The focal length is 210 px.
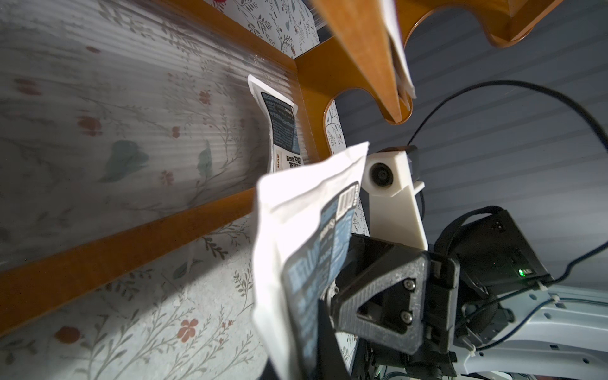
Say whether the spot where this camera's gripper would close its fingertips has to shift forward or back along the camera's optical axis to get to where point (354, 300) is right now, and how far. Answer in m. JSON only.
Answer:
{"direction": "forward", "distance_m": 0.024}

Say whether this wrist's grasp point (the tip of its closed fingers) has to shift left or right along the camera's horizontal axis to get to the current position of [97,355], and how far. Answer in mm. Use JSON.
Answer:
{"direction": "left", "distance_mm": 105}

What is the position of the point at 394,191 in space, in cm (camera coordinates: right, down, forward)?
(6.9, 0.1, 16.2)

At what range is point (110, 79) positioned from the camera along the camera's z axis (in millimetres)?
138

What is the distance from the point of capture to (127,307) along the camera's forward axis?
0.403 ft

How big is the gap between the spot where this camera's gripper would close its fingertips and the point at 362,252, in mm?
108

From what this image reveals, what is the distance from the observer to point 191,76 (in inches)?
7.61

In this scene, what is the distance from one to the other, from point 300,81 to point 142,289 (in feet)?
1.12

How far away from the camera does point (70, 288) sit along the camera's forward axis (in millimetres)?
103

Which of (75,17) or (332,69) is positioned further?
(332,69)

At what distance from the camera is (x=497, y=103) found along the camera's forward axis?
0.52 metres

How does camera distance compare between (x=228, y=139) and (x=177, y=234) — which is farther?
(x=228, y=139)

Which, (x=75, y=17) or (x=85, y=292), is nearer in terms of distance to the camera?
(x=85, y=292)

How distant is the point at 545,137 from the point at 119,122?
0.77 m

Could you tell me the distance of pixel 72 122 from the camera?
11.8cm

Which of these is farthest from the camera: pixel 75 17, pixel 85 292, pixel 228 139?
pixel 228 139

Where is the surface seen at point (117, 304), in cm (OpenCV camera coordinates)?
(-10.4, 6.0, 11.9)

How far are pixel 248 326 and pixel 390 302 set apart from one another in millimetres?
129

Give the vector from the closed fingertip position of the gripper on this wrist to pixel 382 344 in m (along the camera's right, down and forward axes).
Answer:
(0.048, 0.038, 0.034)

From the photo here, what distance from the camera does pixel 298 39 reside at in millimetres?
455

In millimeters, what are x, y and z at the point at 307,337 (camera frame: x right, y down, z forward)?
(1, 40, 61)

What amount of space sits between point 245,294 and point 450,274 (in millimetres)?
169

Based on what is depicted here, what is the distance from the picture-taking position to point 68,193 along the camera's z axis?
111mm

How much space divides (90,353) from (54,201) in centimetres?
7.3

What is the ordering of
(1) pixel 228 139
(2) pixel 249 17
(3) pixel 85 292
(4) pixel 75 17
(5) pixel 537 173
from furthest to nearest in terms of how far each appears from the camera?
1. (5) pixel 537 173
2. (2) pixel 249 17
3. (1) pixel 228 139
4. (4) pixel 75 17
5. (3) pixel 85 292

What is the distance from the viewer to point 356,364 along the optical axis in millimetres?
363

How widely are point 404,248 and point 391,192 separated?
3.9 cm
